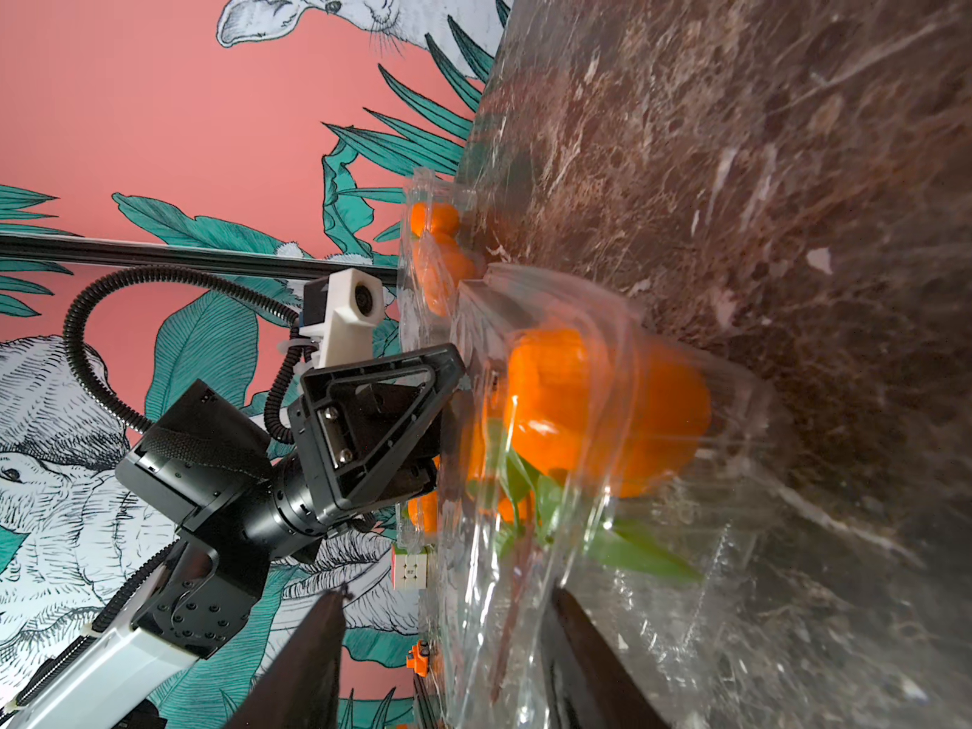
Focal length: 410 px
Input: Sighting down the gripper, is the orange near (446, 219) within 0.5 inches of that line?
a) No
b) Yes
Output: a)
